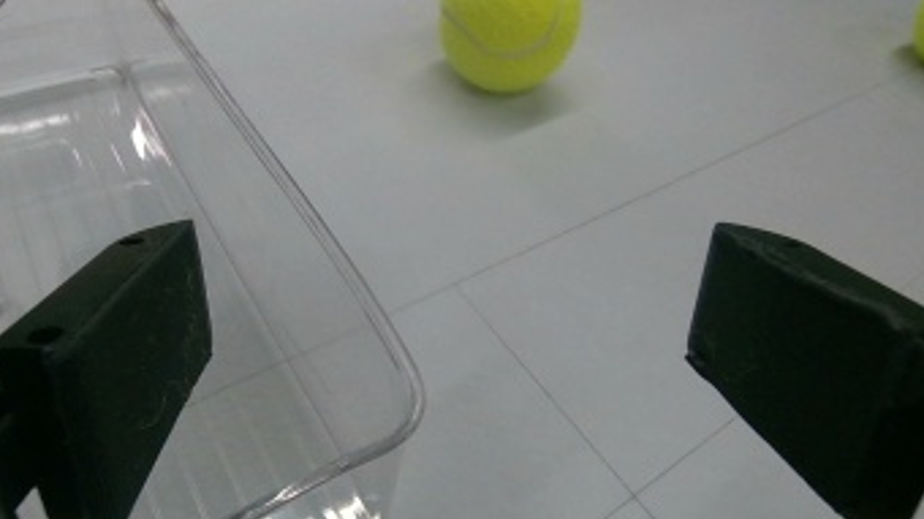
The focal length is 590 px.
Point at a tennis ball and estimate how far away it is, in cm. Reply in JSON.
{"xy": [512, 17], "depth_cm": 25.0}
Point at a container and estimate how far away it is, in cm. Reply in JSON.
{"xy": [47, 131], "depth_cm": 24.1}
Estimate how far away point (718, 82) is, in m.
0.324
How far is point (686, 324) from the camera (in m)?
0.215
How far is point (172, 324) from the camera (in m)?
0.089
